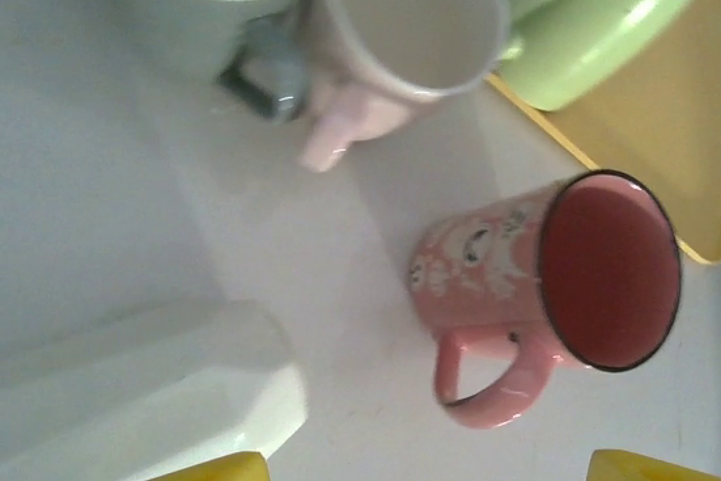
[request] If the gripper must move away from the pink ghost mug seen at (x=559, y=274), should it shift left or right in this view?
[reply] Left
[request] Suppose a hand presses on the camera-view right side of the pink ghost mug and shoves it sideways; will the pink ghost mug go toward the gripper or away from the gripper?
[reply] Toward the gripper
